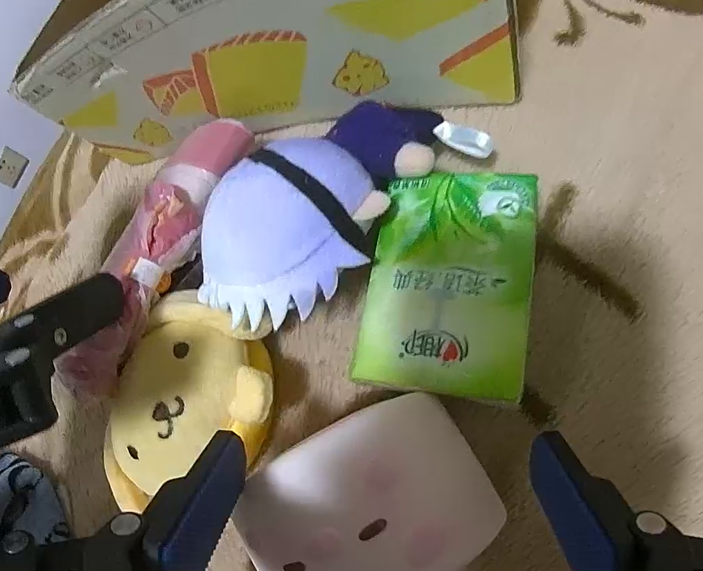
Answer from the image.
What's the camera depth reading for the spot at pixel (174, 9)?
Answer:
12.4 cm
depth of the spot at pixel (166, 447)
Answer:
13.8 cm
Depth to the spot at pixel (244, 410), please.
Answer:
14.0 cm
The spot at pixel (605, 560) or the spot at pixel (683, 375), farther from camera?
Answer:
the spot at pixel (683, 375)
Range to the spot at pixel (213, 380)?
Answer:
14.0 cm
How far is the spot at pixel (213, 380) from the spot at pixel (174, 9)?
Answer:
13.7 cm
